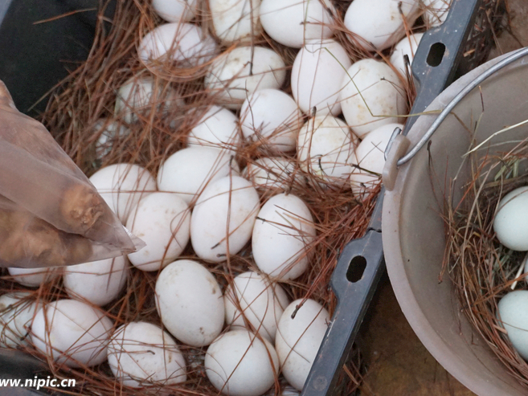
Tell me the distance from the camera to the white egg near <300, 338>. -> Close to 0.623 m.
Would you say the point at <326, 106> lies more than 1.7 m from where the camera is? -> No.
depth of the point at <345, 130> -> I'd estimate 0.673 m.
